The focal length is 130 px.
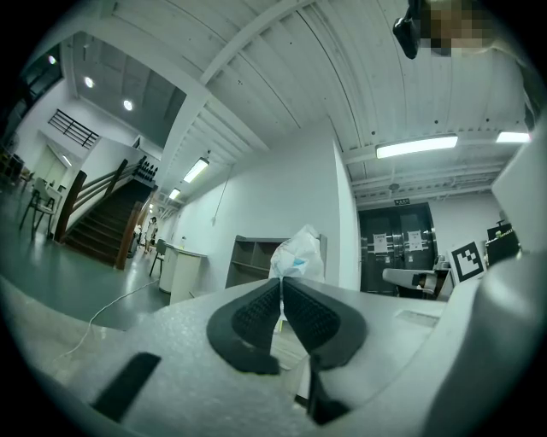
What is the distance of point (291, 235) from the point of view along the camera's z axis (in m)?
1.062

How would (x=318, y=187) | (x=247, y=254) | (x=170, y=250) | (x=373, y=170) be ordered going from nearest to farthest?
1. (x=318, y=187)
2. (x=247, y=254)
3. (x=170, y=250)
4. (x=373, y=170)

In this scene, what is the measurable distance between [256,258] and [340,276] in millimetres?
670

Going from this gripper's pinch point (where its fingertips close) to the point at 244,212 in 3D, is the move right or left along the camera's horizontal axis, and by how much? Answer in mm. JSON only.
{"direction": "left", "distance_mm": 407}

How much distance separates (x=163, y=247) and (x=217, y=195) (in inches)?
53.44

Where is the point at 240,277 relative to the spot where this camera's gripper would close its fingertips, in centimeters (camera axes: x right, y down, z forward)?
(-36.3, 55.9, 110.3)

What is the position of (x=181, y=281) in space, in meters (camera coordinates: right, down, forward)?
(-1.130, 0.768, 1.257)

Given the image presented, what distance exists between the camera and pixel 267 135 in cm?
177.6

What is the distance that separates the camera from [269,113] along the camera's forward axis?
57.31 inches

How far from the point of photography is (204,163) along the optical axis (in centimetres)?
201.3

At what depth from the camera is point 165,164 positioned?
91.33 inches

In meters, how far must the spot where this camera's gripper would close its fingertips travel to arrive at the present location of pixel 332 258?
0.810

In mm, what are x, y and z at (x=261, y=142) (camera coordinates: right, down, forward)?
(-211, -1101, 1711)

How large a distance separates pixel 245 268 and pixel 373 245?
3074 millimetres

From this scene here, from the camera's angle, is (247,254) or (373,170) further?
(373,170)

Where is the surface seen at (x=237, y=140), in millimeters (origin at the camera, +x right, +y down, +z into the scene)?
(-650, -1310, 1944)

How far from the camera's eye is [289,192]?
1260 mm

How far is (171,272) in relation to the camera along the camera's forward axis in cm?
154.7

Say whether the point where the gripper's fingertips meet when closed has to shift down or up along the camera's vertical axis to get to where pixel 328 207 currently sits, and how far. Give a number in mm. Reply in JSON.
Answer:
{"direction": "up", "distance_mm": 129}

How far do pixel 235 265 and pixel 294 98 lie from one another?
2.042 metres

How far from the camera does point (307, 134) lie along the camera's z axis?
144.4 cm

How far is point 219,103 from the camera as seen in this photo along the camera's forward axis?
1174 mm

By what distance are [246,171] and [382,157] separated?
1972mm

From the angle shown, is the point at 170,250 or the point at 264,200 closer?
the point at 264,200

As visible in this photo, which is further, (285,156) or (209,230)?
(209,230)

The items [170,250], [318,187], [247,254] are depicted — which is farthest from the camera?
[170,250]

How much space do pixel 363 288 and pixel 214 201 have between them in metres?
3.876
